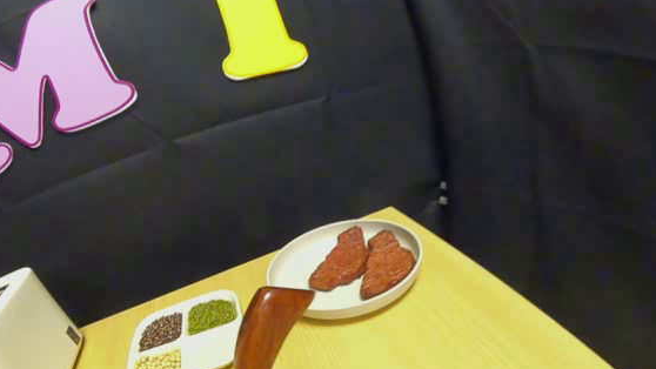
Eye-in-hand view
Which is closest to the camera between the white toaster @ [7, 368] and the surface at [22, 263]? Answer in a sentence.
That's the white toaster @ [7, 368].
From the viewpoint of this shot, is the surface at [189, 91] under 80 cm away?
yes
Between the surface at [492, 368] and the surface at [258, 88], which is further from where the shot was taken? Answer in a sentence.
The surface at [258, 88] is more distant.
how far away is the white toaster @ [7, 368] from the surface at [258, 88]
[cm] No need to be exact. Tell me briefly.
62 cm or so.
Let me check the distance from the surface at [492, 368] to the surface at [22, 263]. [cm] No need to be exact. Answer in a sentence.
It comes to 75 cm.
